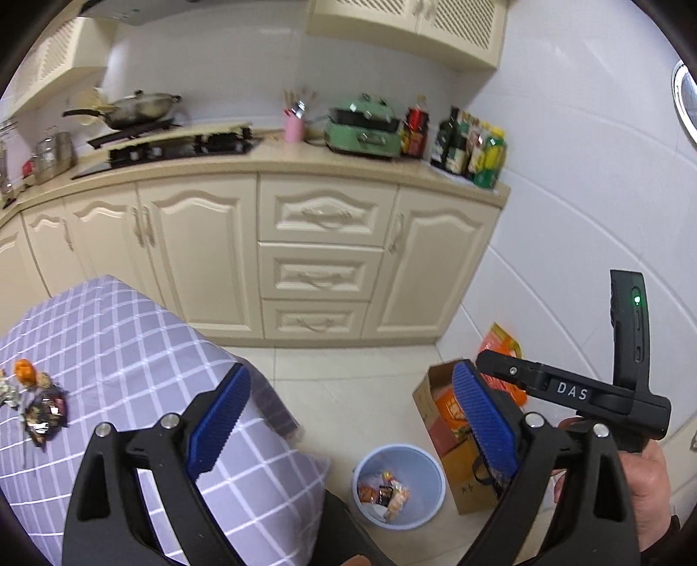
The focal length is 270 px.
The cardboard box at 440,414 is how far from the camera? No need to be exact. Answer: Estimated at 805 mm.
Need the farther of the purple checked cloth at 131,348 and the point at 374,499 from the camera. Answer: The point at 374,499 is the farther one.
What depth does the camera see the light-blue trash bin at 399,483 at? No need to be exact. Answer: I'd say 699 mm.
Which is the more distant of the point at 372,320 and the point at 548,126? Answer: That would be the point at 372,320.
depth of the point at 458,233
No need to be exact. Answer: Estimated at 875 mm.
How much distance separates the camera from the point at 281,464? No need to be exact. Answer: The camera is 184 mm from the point at 281,464.
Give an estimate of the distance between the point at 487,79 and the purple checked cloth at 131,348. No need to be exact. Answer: They're about 1351 mm apart.
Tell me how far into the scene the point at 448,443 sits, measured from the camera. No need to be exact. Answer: 766 mm.
